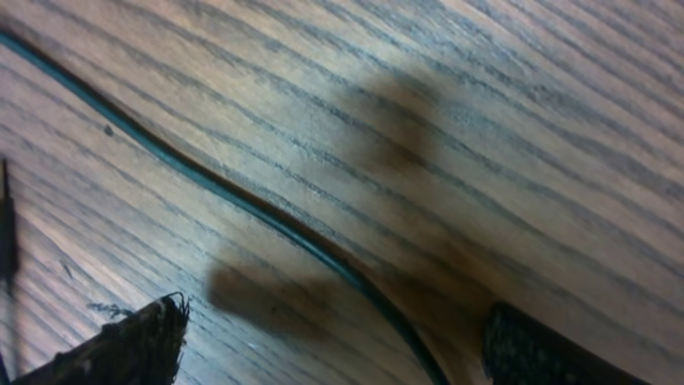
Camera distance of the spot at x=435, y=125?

around 93 millimetres

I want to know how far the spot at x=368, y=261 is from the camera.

around 100 millimetres

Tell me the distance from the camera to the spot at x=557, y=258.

around 93 millimetres

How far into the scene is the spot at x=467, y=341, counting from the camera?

around 99 millimetres

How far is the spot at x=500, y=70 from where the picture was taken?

around 89 millimetres

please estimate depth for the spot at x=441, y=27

around 89 millimetres

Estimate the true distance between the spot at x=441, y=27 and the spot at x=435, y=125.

around 25 millimetres

